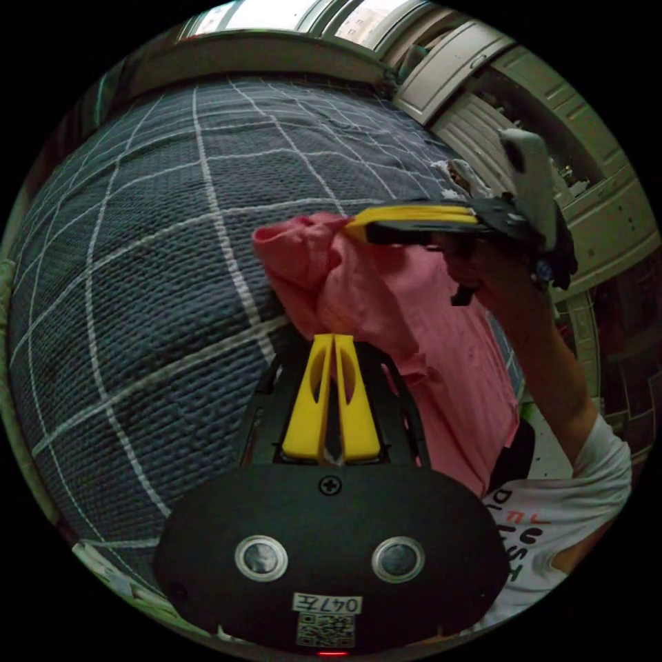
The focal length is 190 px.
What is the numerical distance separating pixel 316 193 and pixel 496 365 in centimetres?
44.7

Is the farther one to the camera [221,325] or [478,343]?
[478,343]

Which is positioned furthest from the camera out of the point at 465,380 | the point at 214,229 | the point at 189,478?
the point at 465,380

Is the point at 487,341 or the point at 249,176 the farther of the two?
the point at 487,341

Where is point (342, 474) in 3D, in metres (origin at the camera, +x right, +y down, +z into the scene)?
(0.002, 0.041, 0.048)

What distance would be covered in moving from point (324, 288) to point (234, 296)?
3.16 inches

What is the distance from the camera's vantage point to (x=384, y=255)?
0.24m

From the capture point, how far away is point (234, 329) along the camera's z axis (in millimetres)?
150

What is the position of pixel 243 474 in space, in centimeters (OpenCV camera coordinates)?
(-2.8, 4.3, 4.6)

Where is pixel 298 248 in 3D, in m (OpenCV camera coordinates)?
(-0.029, -0.067, 0.141)

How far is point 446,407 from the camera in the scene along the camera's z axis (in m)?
0.23

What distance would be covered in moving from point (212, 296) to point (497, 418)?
1.612ft

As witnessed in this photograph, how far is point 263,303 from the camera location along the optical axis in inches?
6.49

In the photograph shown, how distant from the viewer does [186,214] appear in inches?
5.89

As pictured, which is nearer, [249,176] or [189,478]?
[189,478]

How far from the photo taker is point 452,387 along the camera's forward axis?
0.786 ft

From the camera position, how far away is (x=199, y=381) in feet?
0.43

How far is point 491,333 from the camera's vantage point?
312mm

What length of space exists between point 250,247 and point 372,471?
0.21 metres

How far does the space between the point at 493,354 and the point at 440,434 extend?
22.4cm

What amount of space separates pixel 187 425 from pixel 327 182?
1.179 ft

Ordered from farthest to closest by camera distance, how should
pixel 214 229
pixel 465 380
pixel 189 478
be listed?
pixel 465 380 → pixel 214 229 → pixel 189 478

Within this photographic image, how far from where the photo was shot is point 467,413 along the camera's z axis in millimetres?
244
